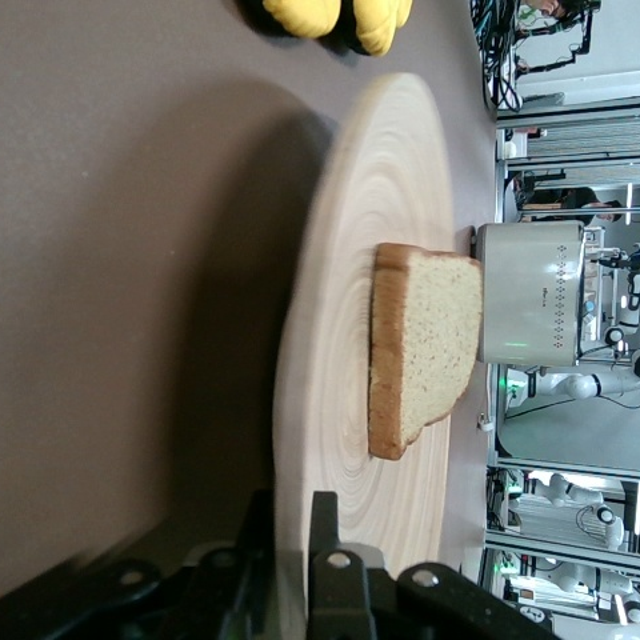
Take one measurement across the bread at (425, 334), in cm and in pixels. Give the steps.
Real size ≈ 9.3 cm
Opposite edges: (423, 426), (427, 249)
Size in the image = √((427 - 423)² + (426 - 249)²) = 177 px
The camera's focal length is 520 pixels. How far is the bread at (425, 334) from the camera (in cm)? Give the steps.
Depth = focal length · real size / size in the image = 520 · 9.3 / 177 = 27.3 cm
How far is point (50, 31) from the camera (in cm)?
10.7
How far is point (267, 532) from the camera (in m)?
0.136
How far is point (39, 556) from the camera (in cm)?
10.8
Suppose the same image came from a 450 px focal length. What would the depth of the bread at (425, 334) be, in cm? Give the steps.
Depth = focal length · real size / size in the image = 450 · 9.3 / 177 = 23.6 cm
